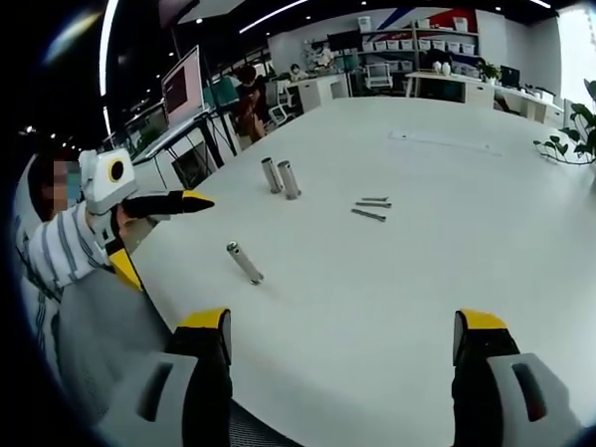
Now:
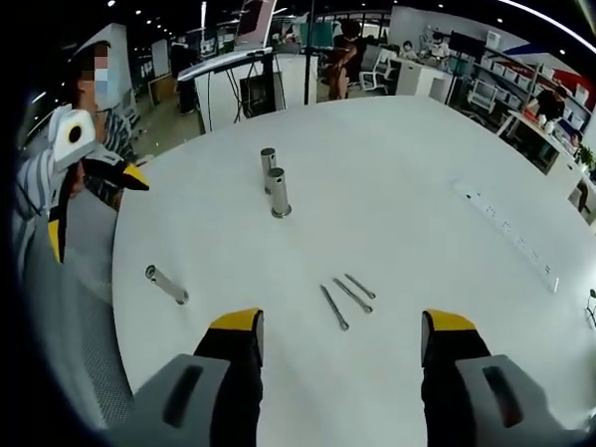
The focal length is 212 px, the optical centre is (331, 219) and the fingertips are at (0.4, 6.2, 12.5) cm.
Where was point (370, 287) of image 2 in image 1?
[382, 196]
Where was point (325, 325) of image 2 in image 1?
[366, 225]
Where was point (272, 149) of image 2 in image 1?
[268, 158]
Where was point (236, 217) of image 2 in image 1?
[263, 214]
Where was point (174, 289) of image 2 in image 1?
[251, 268]
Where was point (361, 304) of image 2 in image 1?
[382, 205]
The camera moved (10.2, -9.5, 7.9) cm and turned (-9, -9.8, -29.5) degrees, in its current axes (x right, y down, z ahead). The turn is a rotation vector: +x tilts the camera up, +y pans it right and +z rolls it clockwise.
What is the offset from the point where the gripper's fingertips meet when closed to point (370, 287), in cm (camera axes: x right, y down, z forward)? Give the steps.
In image 1: (382, 196)
Lens distortion: small
Without the rotation = (382, 196) rotated by (9, 9.8, 29.5) degrees = (436, 201)
Shift in y = 201 - 287 = -86 px
Pixels from centre = 201 - 219 = -18 px
Depth = (focal length × move down - pixels from centre × move ahead) / shift = (212 × (-9.5) - (-18) × 7.9) / (-86) = (-2014 - (-142.2)) / (-86) = -1871.8 / (-86) = 21.8 cm
Right of the camera ≈ 4.2 cm
Down from the camera ≈ 7.2 cm
From the fingertips = (right, down, depth) - fingertips = (4.2, 7.2, 21.8) - (0.4, 6.2, 12.5) = (3.8, 1.0, 9.3) cm
Between the fingers? no
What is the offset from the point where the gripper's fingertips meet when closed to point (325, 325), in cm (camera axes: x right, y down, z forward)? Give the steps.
In image 1: (366, 225)
Lens distortion: too large to triangulate
Depth by eye ≈ 18.2 cm
Right of the camera ≈ -0.5 cm
Down from the camera ≈ 9.9 cm
From the fingertips = (right, down, depth) - fingertips = (-0.5, 9.9, 18.2) - (0.4, 6.2, 12.5) = (-0.9, 3.7, 5.7) cm
Between the fingers? no
